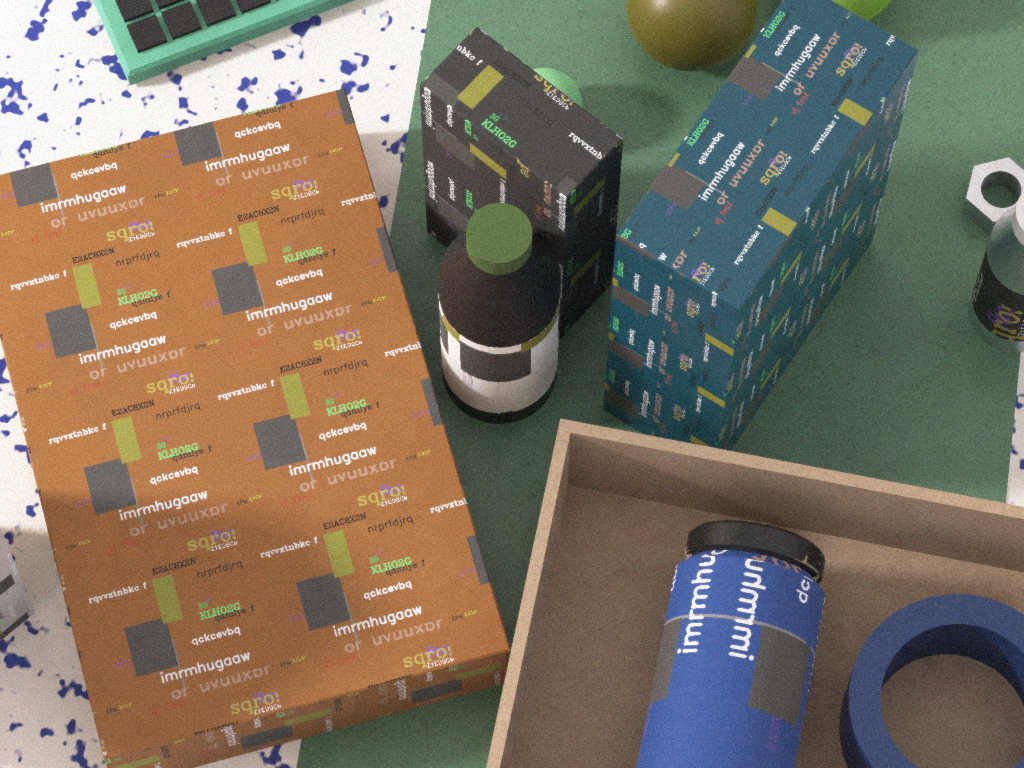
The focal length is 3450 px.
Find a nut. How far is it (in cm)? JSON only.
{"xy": [987, 178], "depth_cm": 174.2}
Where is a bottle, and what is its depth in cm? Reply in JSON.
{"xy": [499, 316], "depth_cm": 159.0}
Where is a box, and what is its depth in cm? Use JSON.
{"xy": [521, 163], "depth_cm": 157.4}
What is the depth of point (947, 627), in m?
1.62
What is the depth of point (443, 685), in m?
1.63
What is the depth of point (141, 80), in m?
1.77
